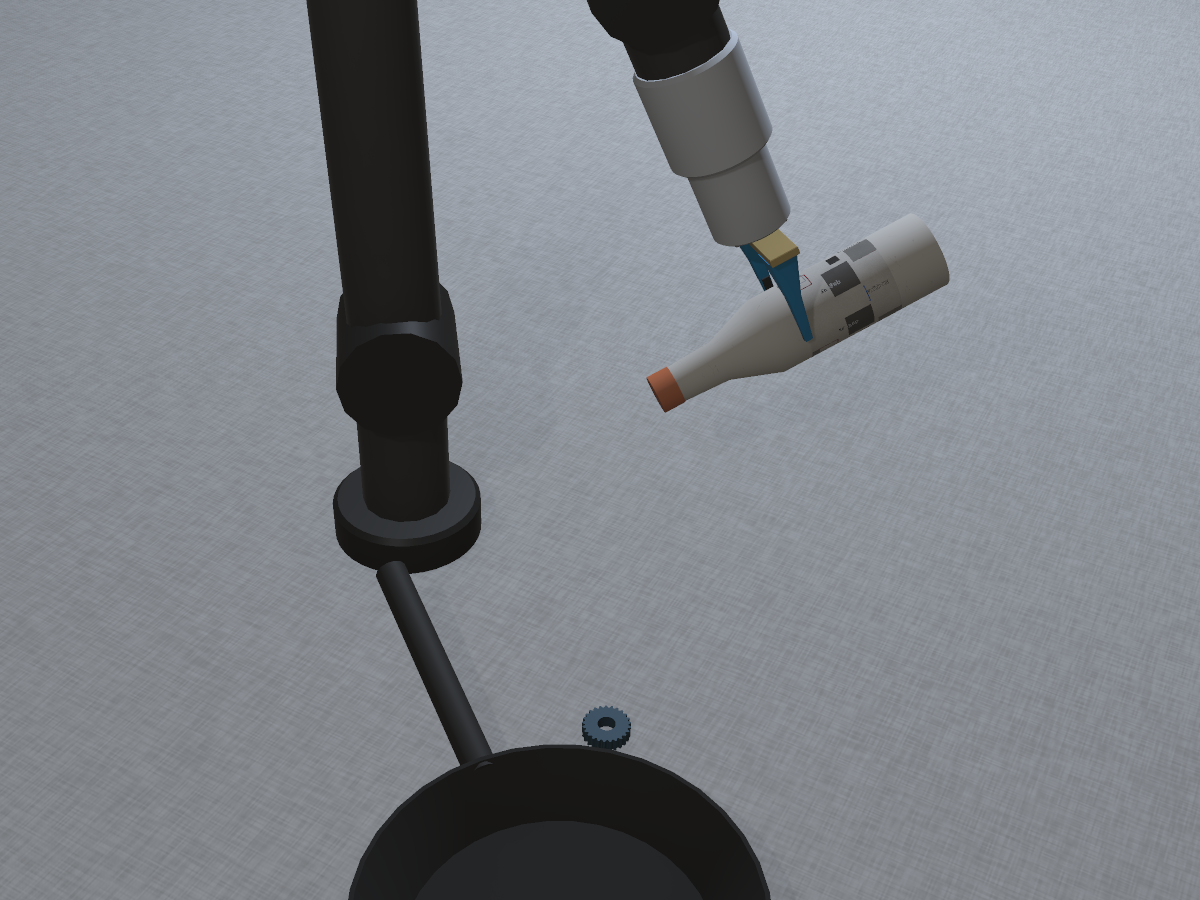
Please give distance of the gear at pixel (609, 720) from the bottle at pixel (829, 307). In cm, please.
33.6 centimeters
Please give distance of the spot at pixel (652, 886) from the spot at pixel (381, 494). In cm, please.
36.8 centimeters
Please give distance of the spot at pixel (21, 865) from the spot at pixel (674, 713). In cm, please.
42.5 centimeters
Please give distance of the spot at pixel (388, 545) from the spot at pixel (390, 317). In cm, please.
18.7 centimeters
